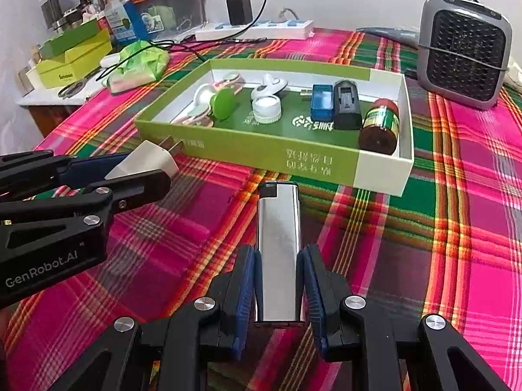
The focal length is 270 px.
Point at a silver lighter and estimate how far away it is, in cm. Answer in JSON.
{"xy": [278, 241], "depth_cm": 12.4}
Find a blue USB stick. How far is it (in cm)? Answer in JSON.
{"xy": [321, 97], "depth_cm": 25.0}
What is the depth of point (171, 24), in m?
0.60
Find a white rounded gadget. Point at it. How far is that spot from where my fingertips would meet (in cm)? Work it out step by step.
Where the fingertips would meet: at (277, 259), depth ≈ 12.9 cm
White rounded gadget: at (269, 107), depth ≈ 24.2 cm
Forward = object depth - fingertip depth = 24.2 - 12.9 = 11.3 cm
Right of the fingertips ≈ -0.7 cm
Down from the fingertips ≈ -11.0 cm
Total distance = √(forward² + right² + down²) = √(11.3² + (-0.7)² + (-11.0)²) = 15.8 cm
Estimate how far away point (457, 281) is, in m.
0.13
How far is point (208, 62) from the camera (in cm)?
30.9
